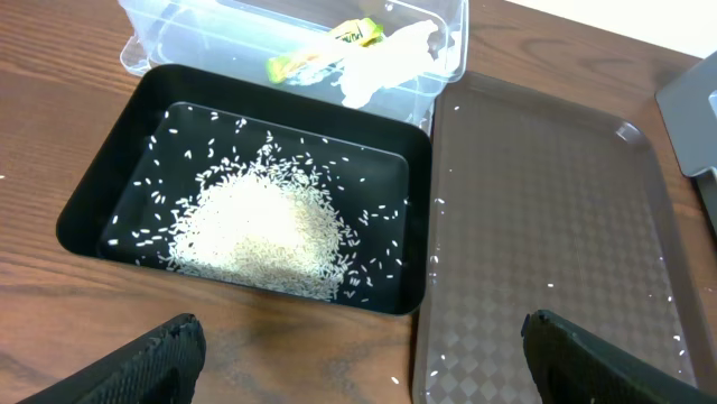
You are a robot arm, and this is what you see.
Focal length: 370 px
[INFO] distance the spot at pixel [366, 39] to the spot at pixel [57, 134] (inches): 12.0
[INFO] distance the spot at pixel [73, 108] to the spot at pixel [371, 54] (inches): 11.0
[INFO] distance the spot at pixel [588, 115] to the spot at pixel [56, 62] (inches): 24.1
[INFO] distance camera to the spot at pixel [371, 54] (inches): 11.9
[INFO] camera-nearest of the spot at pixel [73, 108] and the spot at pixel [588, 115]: spot at pixel [73, 108]
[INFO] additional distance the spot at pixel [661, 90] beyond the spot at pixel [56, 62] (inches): 7.6
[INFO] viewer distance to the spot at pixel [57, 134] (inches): 12.5
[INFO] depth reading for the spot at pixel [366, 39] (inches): 15.2
